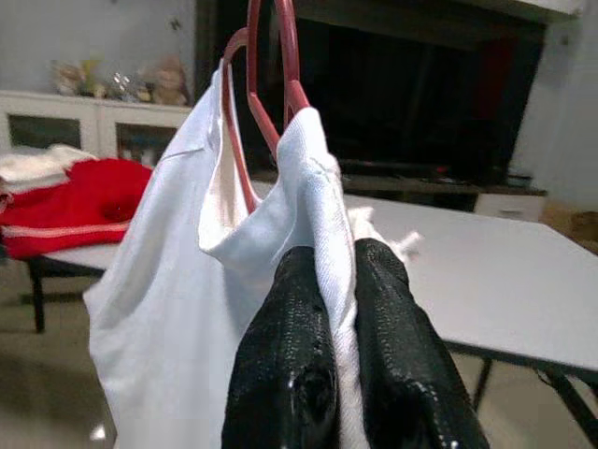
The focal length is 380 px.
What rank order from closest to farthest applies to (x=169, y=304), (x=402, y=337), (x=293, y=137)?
(x=402, y=337) < (x=293, y=137) < (x=169, y=304)

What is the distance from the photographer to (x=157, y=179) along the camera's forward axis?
0.287 metres

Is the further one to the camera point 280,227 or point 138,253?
point 138,253

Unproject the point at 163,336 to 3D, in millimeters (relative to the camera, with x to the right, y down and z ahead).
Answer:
(-101, 87, 282)

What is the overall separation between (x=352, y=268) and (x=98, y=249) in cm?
55.6

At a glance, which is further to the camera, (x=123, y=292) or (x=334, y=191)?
(x=123, y=292)

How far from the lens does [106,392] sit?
31.6 cm

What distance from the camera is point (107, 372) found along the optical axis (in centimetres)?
31.1

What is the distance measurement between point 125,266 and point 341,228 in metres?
0.270

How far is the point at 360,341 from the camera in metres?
0.064

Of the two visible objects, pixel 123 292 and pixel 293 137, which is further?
pixel 123 292

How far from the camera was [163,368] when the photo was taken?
0.910 feet

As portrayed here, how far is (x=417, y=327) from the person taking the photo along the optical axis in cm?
6.3

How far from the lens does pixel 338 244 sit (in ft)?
0.241

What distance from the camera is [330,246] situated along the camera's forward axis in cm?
7.3

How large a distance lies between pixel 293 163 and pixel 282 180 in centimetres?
1.1

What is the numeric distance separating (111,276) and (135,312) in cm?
3.7

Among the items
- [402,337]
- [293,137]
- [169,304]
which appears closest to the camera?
[402,337]

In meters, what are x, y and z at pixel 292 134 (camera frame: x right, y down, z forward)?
(-0.002, -0.020, 0.089)

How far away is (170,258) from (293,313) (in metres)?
0.250

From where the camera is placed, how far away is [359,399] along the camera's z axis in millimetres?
61

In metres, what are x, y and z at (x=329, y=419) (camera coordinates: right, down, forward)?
(0.005, 0.030, 0.058)

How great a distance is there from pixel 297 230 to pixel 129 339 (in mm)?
268
